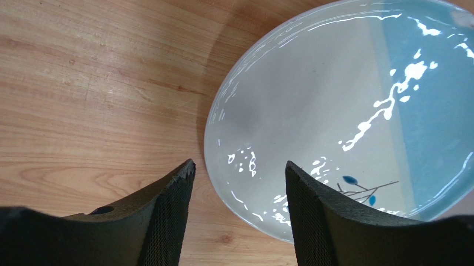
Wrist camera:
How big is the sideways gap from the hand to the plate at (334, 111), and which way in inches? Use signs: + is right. 3.0
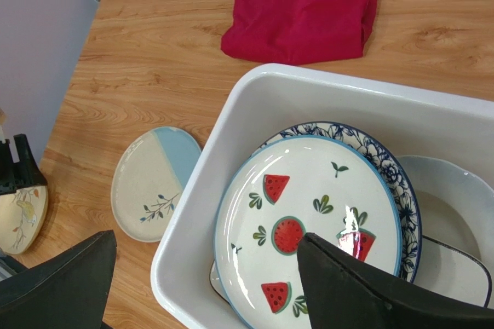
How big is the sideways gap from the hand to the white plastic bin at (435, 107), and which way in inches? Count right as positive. 7.2
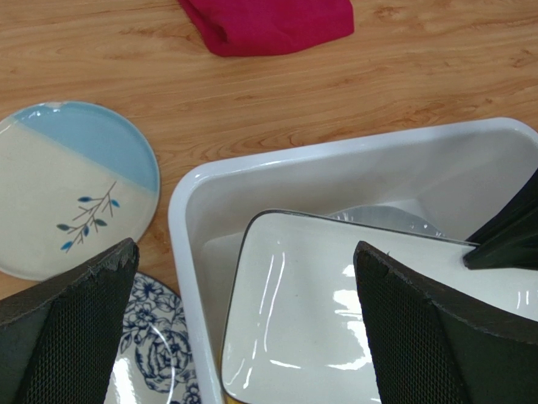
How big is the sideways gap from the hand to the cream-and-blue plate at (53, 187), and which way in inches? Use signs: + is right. -8.3
